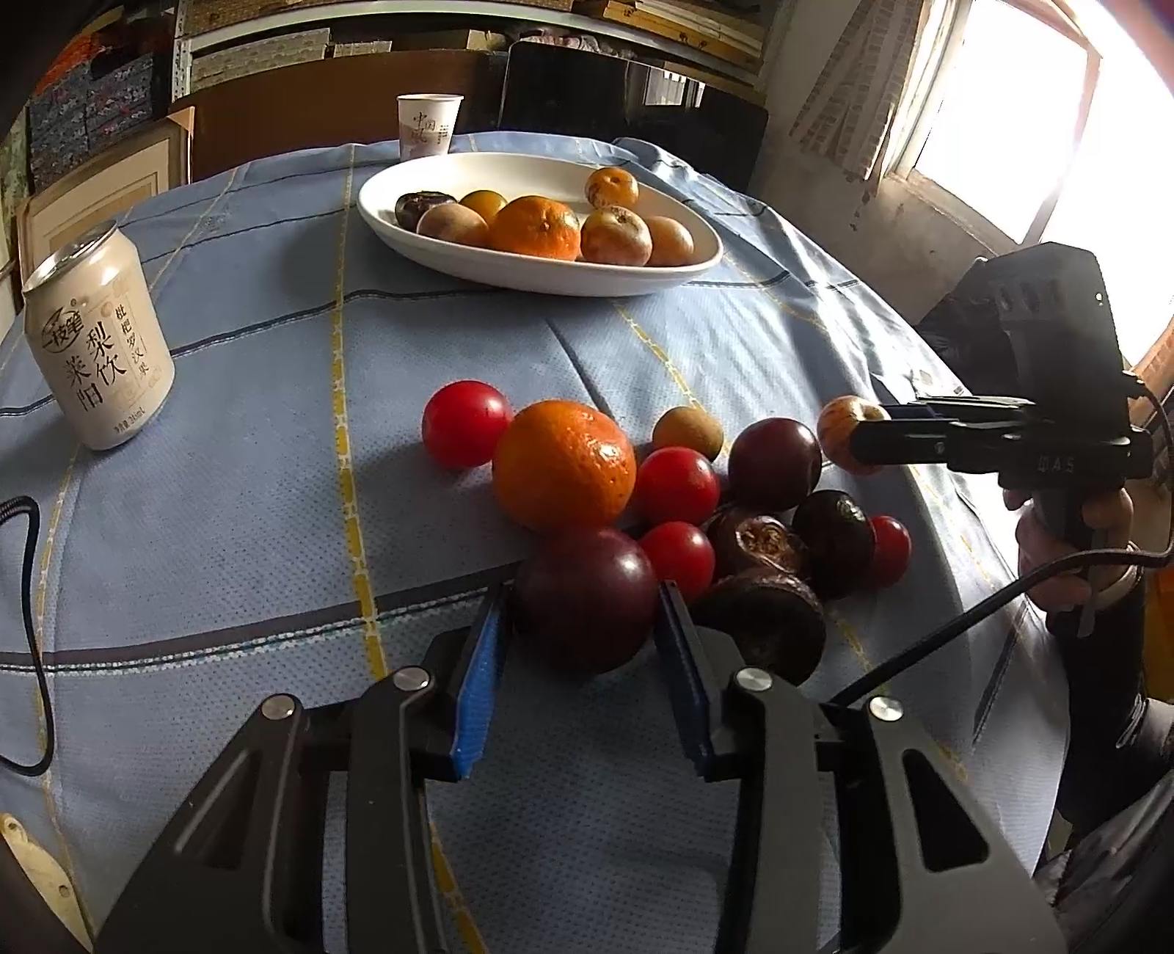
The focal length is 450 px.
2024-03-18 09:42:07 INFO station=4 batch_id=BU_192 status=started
Operator: How wide is the dark purple fruit seen at (588, 610), for grasping purposes? Report lengths in cm. Number only.
Robot: 4
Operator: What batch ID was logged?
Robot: BU_192
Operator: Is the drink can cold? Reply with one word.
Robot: Unknown
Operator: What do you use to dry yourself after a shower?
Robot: A towel
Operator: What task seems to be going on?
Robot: Hand-held grippers seem to be picking up fruit from the table, perhaps to sort it onto a plate.
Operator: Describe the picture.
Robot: Two grippers reach for assorted round fruits on a table with a blue cloth, with a plate of more fruit, a paper cup and a drink can nearby.
